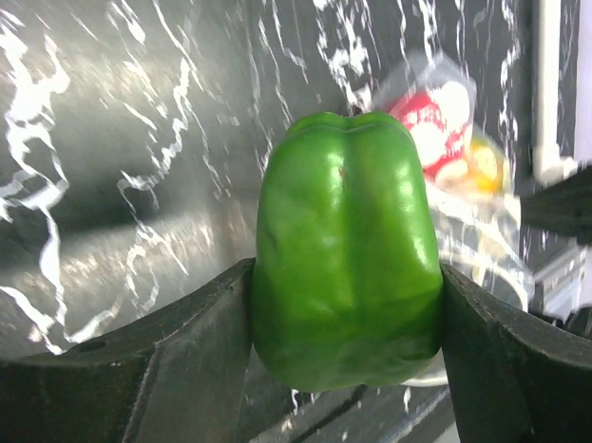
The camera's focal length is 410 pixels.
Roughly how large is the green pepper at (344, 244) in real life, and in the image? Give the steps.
True span ≈ 8.7 cm
Edge pixels: (341, 116), (348, 386)
Span in pixels = √((348 - 341)² + (386 - 116)²) = 270 px
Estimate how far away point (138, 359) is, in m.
0.065
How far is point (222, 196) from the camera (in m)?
0.265
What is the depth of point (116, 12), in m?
0.211
